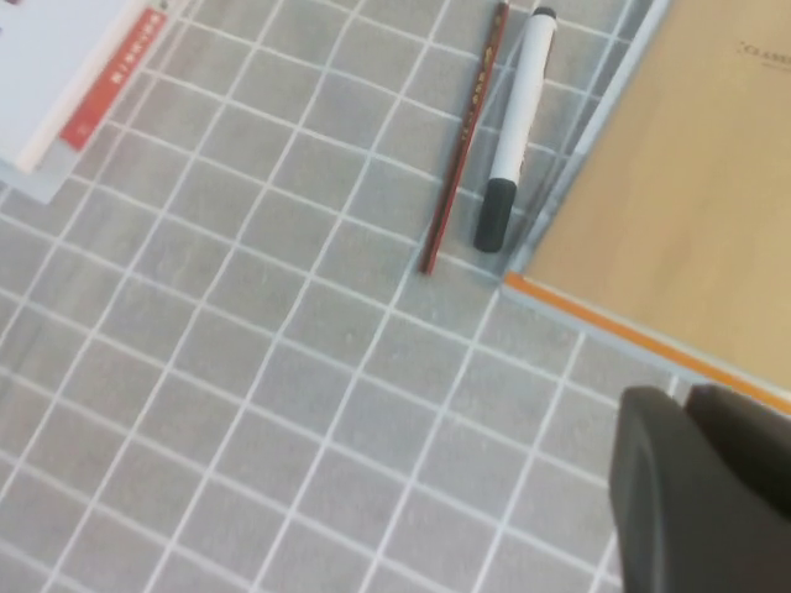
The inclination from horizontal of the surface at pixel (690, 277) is 3 degrees.
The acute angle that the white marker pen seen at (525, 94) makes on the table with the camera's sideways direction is 76 degrees.
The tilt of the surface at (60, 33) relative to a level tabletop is 2 degrees.
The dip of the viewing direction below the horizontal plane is 71 degrees.
